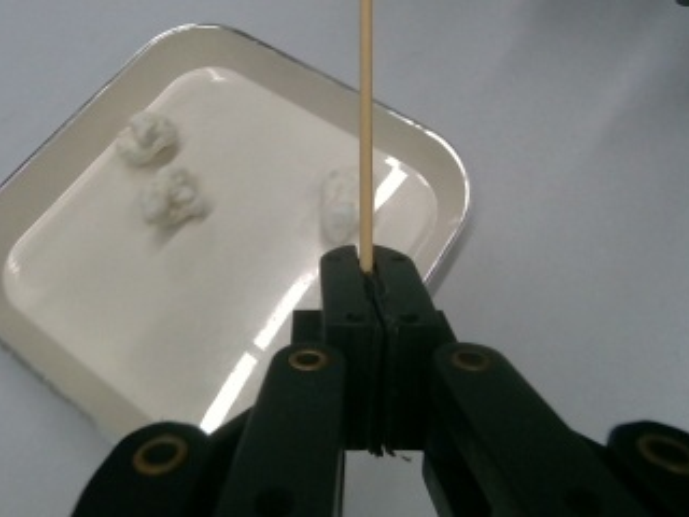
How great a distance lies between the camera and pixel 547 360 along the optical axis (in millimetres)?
167

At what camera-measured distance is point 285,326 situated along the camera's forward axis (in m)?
0.167

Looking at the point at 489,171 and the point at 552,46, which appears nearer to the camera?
the point at 489,171

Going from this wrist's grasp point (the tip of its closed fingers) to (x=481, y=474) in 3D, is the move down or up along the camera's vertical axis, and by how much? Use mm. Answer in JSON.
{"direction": "down", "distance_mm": 20}

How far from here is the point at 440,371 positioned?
70 mm

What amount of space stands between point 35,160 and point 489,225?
17.6 cm

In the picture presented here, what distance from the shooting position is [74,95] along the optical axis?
20.2 centimetres

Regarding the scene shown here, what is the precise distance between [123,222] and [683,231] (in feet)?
0.715

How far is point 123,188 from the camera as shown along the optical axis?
0.184 m

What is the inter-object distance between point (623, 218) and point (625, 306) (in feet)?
0.119

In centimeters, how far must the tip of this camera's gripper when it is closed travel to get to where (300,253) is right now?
6.7

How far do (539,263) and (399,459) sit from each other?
8.9 cm

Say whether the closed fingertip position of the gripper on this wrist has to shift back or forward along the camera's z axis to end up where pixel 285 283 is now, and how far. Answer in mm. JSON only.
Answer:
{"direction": "forward", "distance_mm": 59}

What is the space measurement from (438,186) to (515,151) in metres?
0.040

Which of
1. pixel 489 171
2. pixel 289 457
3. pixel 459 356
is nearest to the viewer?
pixel 289 457

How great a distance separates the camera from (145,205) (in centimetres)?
16.8

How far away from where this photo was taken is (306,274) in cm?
17.4

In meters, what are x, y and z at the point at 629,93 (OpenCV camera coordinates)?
(0.124, -0.072, 0.211)

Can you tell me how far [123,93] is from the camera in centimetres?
18.7

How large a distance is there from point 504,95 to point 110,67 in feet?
0.589

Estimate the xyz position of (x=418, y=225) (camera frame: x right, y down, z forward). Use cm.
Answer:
(2.8, -1.3, 18.2)

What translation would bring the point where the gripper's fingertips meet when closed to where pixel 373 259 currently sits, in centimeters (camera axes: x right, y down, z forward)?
(0.3, -0.6, -0.8)

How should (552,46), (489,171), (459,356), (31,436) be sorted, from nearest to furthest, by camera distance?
1. (459,356)
2. (31,436)
3. (489,171)
4. (552,46)

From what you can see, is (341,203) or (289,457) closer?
(289,457)

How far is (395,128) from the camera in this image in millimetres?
184

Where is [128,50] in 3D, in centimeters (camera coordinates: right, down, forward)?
(-10.2, -9.8, 21.3)

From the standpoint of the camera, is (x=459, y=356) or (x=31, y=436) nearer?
(x=459, y=356)
